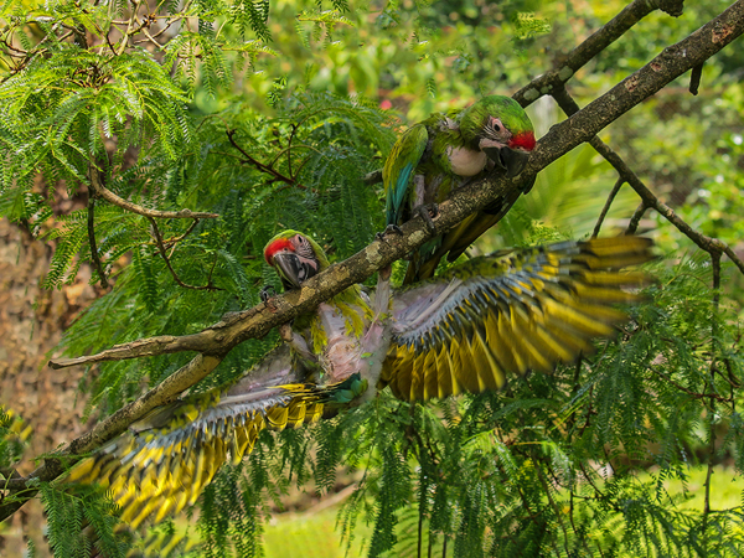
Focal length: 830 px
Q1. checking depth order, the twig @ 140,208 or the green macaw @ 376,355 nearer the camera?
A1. the twig

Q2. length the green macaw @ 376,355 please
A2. 0.97 meters

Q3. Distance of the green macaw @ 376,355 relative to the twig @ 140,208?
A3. 0.44 meters

